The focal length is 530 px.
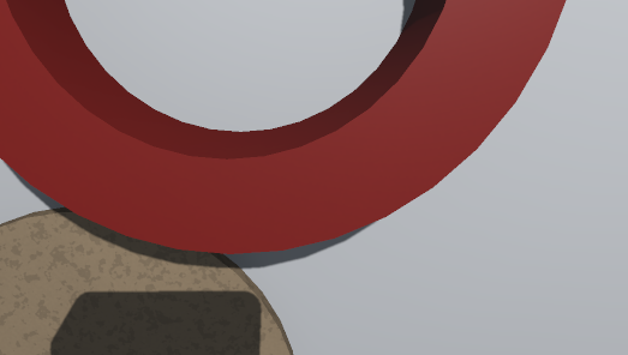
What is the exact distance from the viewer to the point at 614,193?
122 millimetres

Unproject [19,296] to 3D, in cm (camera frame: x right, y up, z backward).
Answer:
(-7.0, -2.8, -12.1)

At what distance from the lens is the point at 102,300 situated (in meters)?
0.122

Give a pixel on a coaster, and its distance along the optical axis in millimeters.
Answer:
(99, 341), 125 millimeters

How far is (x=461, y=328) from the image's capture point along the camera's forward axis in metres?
0.131

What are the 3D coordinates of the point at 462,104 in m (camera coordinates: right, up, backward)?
(0.025, 0.012, -0.091)

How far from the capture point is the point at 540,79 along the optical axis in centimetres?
11.4

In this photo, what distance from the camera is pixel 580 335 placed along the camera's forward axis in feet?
0.434

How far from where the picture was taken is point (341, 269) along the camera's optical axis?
0.412 ft

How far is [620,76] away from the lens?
0.115 m

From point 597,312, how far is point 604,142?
0.133ft

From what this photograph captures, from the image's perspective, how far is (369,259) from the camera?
125mm
